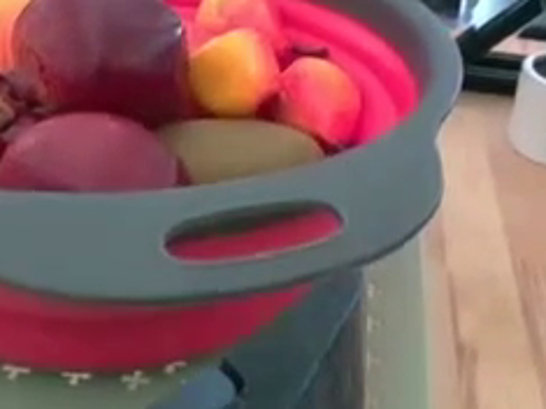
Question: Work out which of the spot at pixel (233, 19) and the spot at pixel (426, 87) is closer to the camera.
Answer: the spot at pixel (426, 87)

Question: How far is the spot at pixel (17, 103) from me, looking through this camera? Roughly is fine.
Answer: 21 cm

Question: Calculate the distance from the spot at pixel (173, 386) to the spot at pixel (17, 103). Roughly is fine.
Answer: 9 cm

